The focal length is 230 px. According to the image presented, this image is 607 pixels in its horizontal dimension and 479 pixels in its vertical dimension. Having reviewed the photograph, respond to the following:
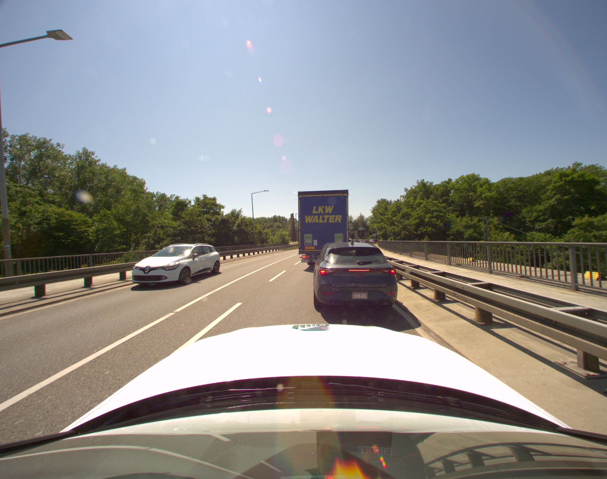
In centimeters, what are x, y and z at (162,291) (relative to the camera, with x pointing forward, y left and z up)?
(725, 465, -167)

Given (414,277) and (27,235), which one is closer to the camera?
(414,277)

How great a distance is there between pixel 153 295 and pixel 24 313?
2.42 meters

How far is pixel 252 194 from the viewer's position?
108ft

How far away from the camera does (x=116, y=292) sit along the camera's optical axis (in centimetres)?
710

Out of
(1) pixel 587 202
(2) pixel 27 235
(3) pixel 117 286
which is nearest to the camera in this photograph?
(3) pixel 117 286

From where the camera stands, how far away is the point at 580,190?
44.8m

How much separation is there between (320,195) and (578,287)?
9.09m

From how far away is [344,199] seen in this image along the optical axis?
1150 cm

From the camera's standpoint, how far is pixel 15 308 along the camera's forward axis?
5.22 metres

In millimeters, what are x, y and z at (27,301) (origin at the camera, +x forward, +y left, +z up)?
(5745, 7091, -1588)

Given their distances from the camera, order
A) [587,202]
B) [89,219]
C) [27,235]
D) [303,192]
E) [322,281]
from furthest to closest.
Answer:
[587,202] > [89,219] > [27,235] > [303,192] > [322,281]

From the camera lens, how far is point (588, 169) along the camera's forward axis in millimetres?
54412

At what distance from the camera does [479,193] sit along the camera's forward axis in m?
52.4

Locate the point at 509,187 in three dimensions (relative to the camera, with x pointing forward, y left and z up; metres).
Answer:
(56.14, -49.86, 12.42)

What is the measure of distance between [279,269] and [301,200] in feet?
12.4

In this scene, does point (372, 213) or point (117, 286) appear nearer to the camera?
point (117, 286)

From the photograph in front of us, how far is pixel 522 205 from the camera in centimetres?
5572

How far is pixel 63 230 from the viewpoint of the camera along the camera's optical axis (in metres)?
35.0

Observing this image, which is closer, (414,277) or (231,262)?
(414,277)

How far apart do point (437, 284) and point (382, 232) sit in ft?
145

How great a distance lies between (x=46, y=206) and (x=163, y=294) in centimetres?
3826

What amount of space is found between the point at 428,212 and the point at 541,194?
30184mm
